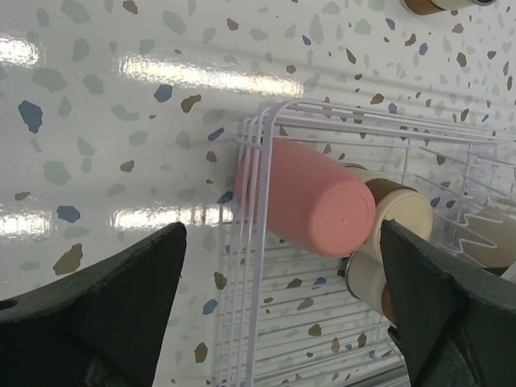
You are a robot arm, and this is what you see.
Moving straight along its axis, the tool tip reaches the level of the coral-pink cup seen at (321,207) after 4.8 centimeters.
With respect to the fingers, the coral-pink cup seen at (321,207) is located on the right.
